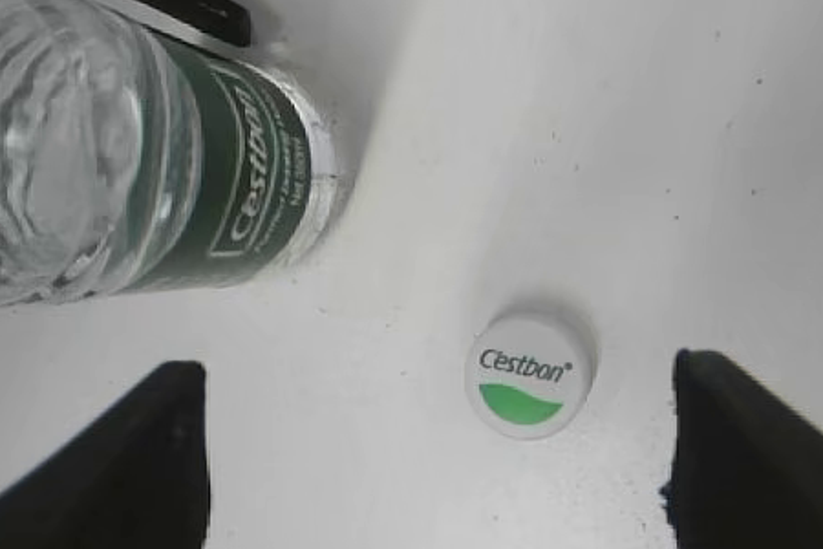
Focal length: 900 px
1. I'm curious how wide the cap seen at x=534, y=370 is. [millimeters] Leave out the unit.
31
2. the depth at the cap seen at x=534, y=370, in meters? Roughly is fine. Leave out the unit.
0.23
